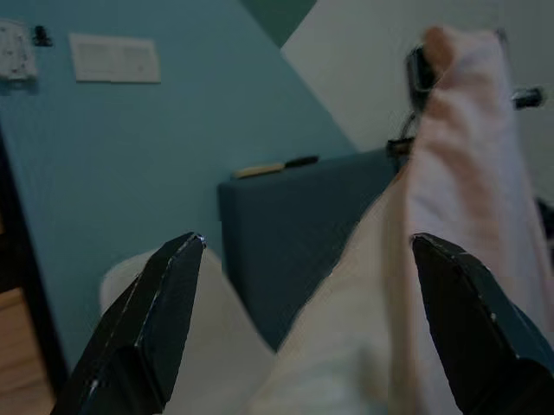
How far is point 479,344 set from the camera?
74 millimetres

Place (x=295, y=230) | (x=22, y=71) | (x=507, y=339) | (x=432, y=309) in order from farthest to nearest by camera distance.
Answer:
(x=295, y=230) > (x=22, y=71) > (x=432, y=309) > (x=507, y=339)

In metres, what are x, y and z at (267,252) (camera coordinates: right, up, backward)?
(-0.029, -0.121, -0.917)

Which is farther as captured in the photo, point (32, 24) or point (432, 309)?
point (32, 24)

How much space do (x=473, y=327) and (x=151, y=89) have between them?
861mm

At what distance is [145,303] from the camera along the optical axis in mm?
74

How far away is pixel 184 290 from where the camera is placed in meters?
0.09

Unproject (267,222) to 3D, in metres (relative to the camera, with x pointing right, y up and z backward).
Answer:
(-0.029, -0.042, -0.910)

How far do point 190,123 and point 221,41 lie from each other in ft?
0.75

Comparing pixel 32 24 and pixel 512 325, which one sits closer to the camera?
pixel 512 325

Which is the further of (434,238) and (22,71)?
(22,71)

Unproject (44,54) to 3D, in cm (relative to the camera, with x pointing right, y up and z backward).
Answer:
(-44.9, 29.1, -67.3)

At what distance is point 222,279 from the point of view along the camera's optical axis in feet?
2.80

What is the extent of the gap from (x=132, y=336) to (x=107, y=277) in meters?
0.81

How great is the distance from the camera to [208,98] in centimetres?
88.8

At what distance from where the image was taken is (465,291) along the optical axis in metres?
0.08

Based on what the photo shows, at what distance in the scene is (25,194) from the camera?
680 mm

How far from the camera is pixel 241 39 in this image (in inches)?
36.32

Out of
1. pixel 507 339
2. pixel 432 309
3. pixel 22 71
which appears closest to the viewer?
pixel 507 339

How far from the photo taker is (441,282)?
0.09m

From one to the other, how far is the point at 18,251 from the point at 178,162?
0.38 meters

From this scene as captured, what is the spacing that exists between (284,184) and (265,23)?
1.465 feet

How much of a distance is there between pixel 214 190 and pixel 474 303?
2.850ft
